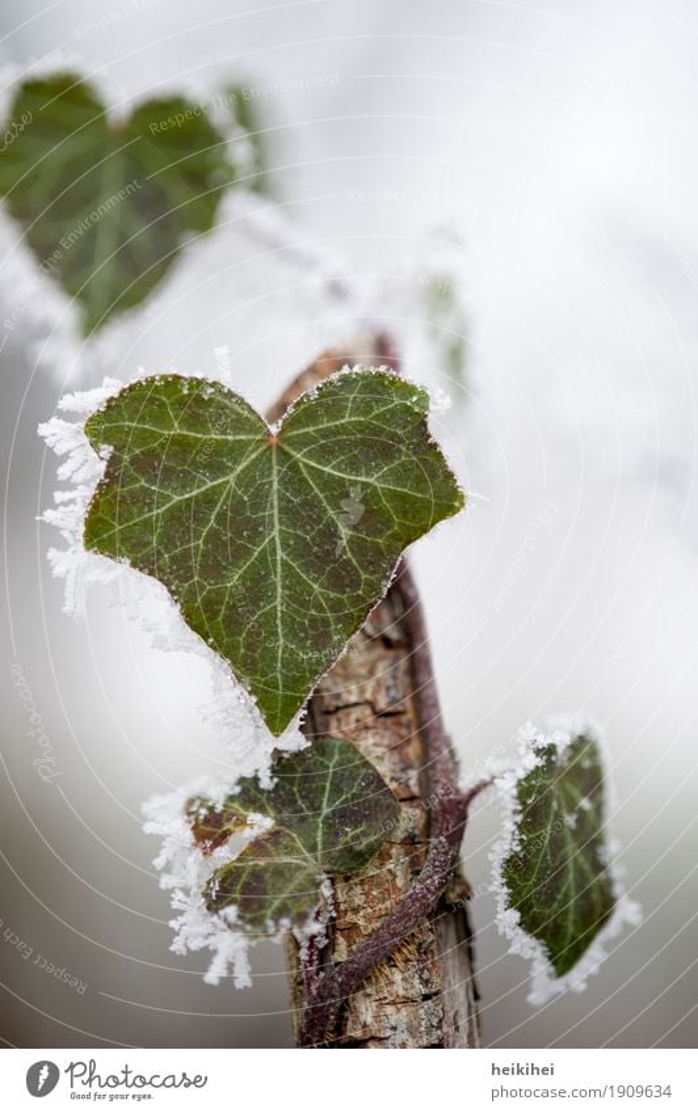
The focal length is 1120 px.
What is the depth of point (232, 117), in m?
0.198
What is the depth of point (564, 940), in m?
0.172
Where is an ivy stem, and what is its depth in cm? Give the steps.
Pixel: (436, 855)
Edge pixels: (318, 1044), (404, 564)
Size in pixels = √((404 − 318)² + (1044 − 564)²) = 488 px
Actual size ≈ 6.7 cm
Distance = focal length × actual size / size in pixels = 1120 × 6.7 / 488 = 15.4 cm
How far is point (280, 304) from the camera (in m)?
0.193
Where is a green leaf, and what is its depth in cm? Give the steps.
Pixel: (268, 513)
Edge pixels: (95, 497), (454, 513)
Size in pixels = √((454 − 95)² + (513 − 497)²) = 359 px
Actual size ≈ 4.5 cm
Distance = focal length × actual size / size in pixels = 1120 × 4.5 / 359 = 14.0 cm
